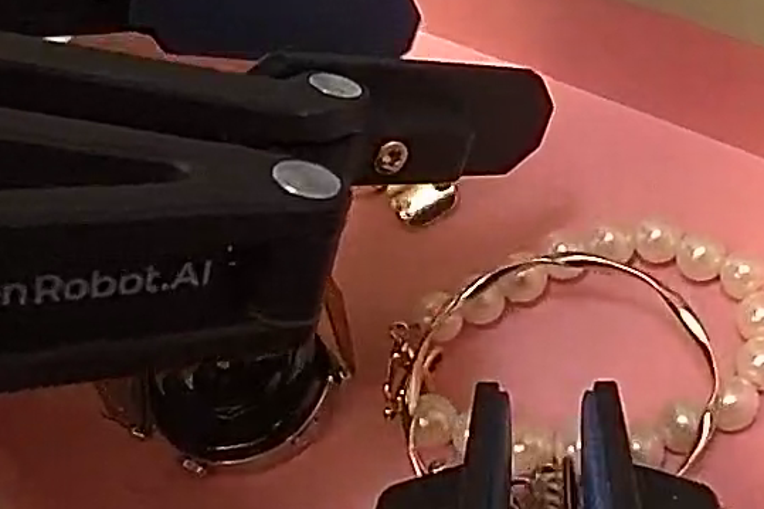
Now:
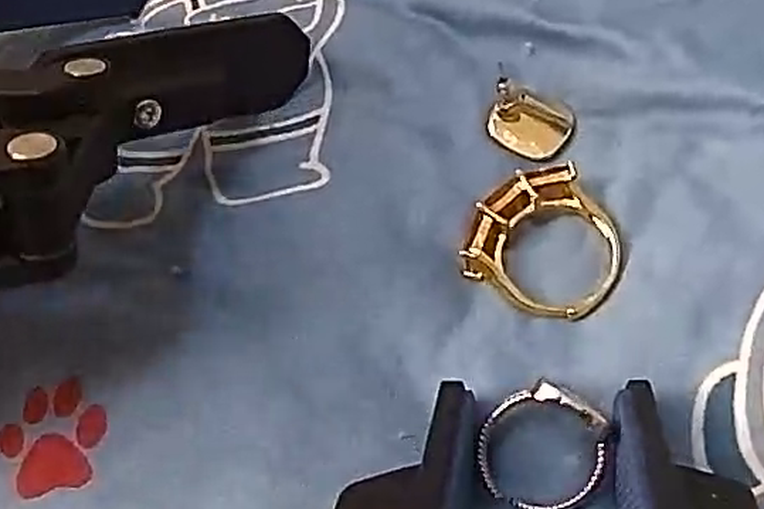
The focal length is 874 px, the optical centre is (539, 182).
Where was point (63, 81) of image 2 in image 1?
moved
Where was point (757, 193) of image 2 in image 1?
out of view
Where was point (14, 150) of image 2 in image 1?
moved
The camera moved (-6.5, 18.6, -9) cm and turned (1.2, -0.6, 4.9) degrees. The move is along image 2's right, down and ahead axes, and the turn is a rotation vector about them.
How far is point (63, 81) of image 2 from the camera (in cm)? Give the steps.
Same point in image 1: it moved, so can't triangulate
Estimated depth: about 12.1 cm
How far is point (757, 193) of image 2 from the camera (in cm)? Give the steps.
Same point in image 1: out of view, so can't triangulate
Estimated depth: about 13.8 cm
